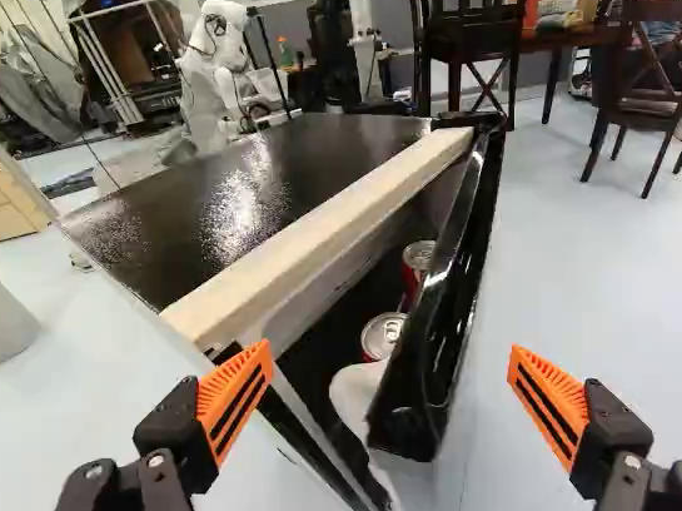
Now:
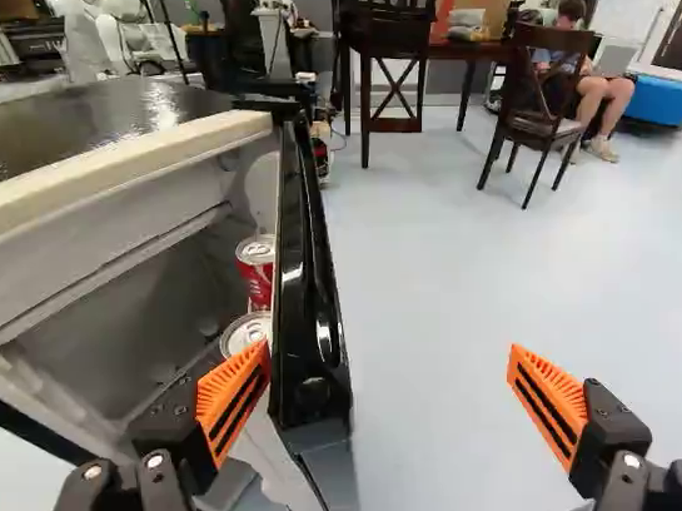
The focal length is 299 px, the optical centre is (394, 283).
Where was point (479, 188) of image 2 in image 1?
[583, 181]
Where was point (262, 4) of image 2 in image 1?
[356, 34]
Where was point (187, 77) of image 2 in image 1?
[290, 113]
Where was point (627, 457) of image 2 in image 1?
on the gripper
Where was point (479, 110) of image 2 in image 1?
[565, 99]
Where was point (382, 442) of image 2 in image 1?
[536, 462]
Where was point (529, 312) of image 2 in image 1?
[681, 316]
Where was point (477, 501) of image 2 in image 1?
out of view
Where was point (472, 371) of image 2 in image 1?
[624, 386]
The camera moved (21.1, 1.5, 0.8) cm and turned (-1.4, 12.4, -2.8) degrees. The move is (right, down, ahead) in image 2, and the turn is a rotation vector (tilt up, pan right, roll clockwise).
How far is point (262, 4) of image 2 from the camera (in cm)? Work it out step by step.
In image 1: (356, 34)
Lens distortion: too large to triangulate
Depth by eye ≈ 153.2 cm
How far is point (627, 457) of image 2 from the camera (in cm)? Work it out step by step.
In image 1: it moves with the camera, so can't triangulate
Depth by eye ≈ 10.5 cm
